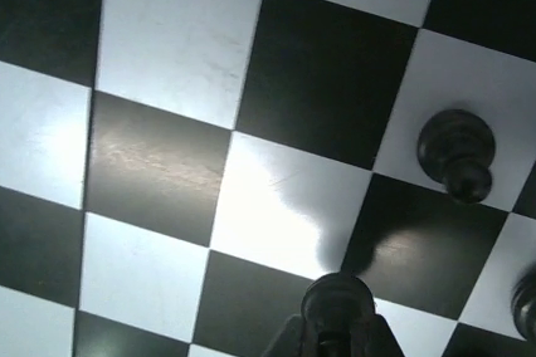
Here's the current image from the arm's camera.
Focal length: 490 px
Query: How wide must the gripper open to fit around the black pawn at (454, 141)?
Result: approximately 0.015 m
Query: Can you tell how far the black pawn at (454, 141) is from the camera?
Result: approximately 0.094 m
